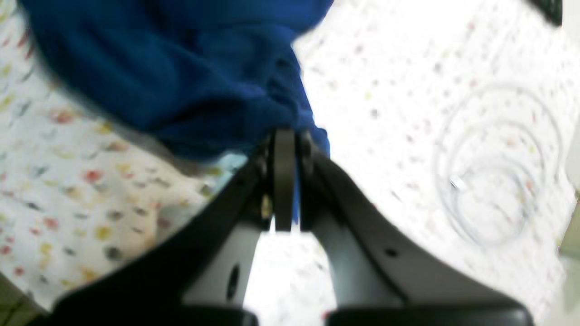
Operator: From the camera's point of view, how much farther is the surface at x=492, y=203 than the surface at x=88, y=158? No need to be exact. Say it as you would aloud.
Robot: Eighty-four millimetres.
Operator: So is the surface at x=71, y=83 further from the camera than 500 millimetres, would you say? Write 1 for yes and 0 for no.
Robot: 0
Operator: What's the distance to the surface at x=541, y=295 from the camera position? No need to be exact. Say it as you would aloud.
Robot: Three hundred fifty-three millimetres.
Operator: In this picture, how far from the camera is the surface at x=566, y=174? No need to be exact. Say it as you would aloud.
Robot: Three hundred fifty-four millimetres.
